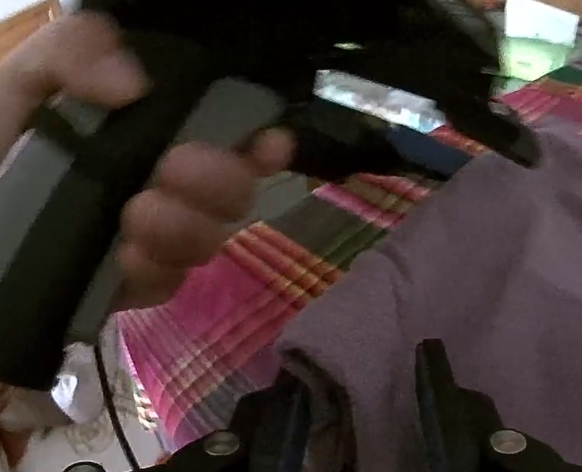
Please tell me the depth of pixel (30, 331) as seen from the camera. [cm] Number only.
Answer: 9.4
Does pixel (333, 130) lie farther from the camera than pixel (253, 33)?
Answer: yep
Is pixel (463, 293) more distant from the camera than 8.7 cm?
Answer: yep
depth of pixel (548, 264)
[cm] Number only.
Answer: 17.1
